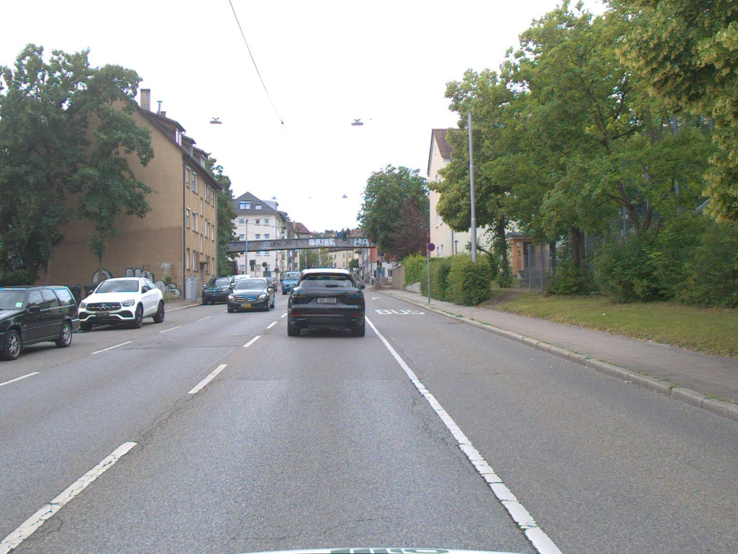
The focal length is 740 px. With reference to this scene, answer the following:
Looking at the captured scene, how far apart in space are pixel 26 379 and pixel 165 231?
40.8 m

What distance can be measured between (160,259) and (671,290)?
37718 mm

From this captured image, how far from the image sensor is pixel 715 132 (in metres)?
10.5

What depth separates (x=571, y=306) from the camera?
2427 cm

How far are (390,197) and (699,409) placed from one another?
6732 cm

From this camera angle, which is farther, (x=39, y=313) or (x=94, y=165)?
(x=94, y=165)

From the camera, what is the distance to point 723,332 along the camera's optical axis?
46.2 ft

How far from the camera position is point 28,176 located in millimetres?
46410

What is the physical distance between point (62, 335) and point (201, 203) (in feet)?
143

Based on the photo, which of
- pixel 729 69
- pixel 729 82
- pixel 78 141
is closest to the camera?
pixel 729 69

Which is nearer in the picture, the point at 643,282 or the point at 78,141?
the point at 643,282

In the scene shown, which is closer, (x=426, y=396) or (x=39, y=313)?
(x=426, y=396)

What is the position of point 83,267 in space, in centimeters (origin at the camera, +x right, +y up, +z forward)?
(-1975, 63, 5106)

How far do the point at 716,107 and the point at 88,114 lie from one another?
4369 centimetres

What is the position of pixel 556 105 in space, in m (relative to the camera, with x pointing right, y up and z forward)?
(5.92, 5.15, 23.56)

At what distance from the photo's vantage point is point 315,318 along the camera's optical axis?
17.7 meters

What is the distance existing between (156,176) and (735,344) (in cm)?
4477

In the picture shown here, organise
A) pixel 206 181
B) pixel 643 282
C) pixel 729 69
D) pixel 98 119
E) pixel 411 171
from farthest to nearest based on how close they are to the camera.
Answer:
pixel 411 171
pixel 206 181
pixel 98 119
pixel 643 282
pixel 729 69

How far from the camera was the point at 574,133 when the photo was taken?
80.8 feet

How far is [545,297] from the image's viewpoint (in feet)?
101

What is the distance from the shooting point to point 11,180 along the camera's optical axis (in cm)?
4618

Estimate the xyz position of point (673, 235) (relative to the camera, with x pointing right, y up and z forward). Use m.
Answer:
(8.46, 1.09, 20.94)

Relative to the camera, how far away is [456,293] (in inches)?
1409
